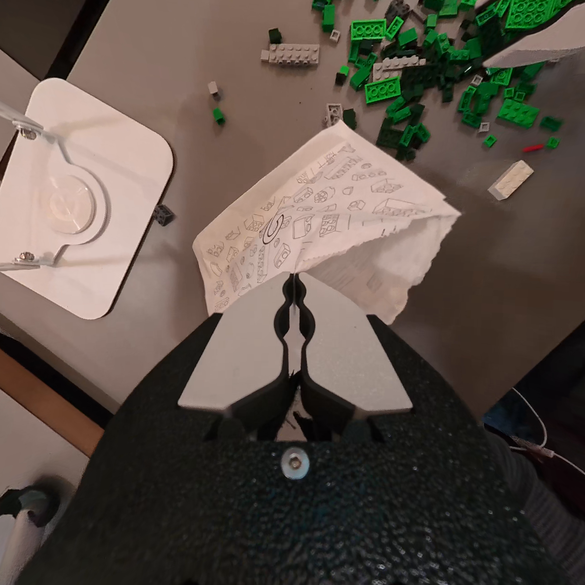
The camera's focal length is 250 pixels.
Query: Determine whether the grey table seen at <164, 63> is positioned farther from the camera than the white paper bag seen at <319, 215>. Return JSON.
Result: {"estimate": true}
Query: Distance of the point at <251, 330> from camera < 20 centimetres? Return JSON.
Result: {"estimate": true}
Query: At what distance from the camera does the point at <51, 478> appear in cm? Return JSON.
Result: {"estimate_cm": 26.8}
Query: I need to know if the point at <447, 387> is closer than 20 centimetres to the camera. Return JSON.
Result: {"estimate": true}
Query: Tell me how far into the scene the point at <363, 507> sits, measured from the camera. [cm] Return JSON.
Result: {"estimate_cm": 4.4}
